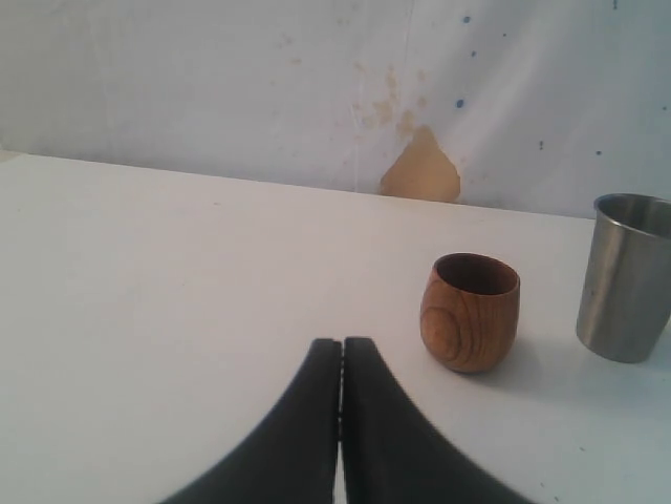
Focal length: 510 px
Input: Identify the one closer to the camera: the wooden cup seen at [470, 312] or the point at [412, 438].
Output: The point at [412, 438].
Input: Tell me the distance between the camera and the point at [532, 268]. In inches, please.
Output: About 18.7in.
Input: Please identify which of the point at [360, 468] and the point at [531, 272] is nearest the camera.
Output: The point at [360, 468].
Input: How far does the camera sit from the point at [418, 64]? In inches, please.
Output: About 21.7in.
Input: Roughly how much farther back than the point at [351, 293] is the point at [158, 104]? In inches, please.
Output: About 8.3in.
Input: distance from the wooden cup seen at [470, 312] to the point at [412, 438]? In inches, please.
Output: About 9.6in.
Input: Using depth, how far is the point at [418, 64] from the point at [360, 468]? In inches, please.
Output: About 20.8in.
